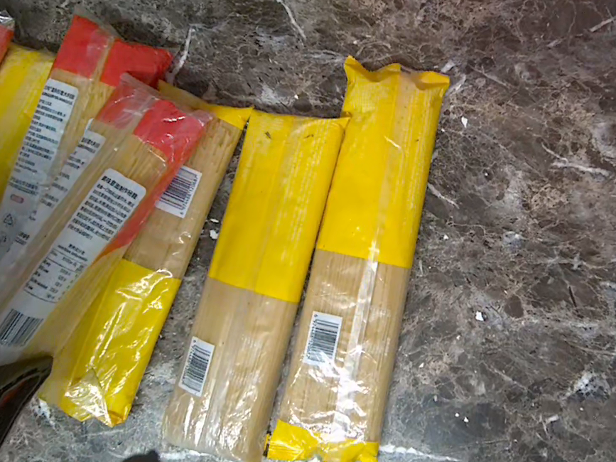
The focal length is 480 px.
Operator: Could you work out the distance between the yellow-wrapped neighbour at column 132, row 297 and the white label at column 89, row 224 in cm? Format: JSON
Robot: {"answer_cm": 6}
Operator: Could you work out the distance between the surface at column 539, row 345 and the surface at column 240, row 170 in cm? Format: JSON
Robot: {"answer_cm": 29}
Operator: Could you work out the distance between the surface at column 66, row 195 and the surface at column 445, row 200 in cm? Format: JSON
Robot: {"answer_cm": 30}
Operator: Could you work out the distance between the surface at column 130, row 14 and the surface at column 198, row 262 in cm? Format: JSON
Robot: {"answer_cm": 23}
Operator: Please verify whether the lens is less than 60 cm from the yellow-wrapped neighbour at column 132, row 297. Format: JSON
Robot: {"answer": true}
